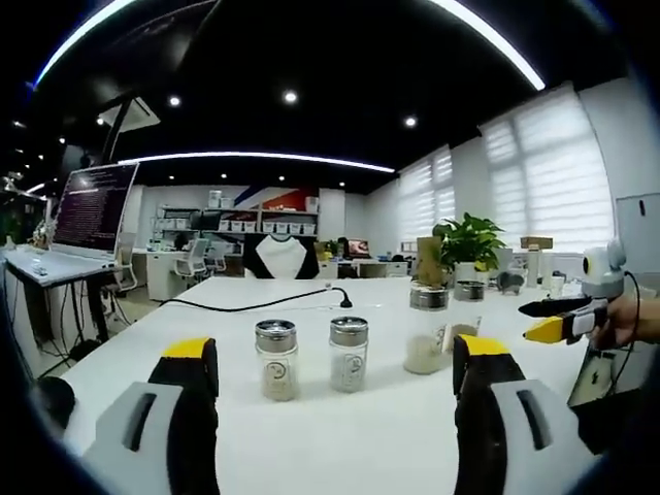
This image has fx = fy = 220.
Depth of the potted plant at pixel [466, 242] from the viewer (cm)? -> about 85.4 cm
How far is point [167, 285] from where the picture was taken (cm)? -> about 245.8 cm
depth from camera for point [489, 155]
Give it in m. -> about 2.157 m
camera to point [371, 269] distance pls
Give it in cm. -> about 369.5 cm
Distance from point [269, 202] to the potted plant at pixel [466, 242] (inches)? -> about 198.3 in
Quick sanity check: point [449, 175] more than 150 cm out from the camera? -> yes
